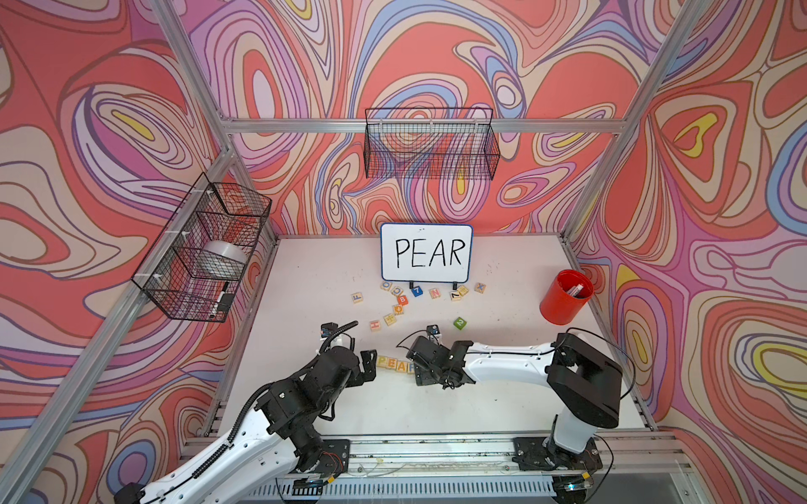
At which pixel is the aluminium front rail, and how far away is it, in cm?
(437, 458), 76.6 cm
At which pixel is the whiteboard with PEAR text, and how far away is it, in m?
(411, 253), 1.024 m
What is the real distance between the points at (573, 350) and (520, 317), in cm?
53.7
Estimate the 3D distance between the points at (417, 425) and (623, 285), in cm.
75.0
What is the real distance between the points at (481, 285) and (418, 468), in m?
0.574
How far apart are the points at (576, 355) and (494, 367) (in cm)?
13.8
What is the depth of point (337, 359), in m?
0.559
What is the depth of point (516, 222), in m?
1.238
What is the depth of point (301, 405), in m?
0.522
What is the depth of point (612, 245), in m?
0.998
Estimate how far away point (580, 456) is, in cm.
62.9
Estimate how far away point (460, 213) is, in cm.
119.7
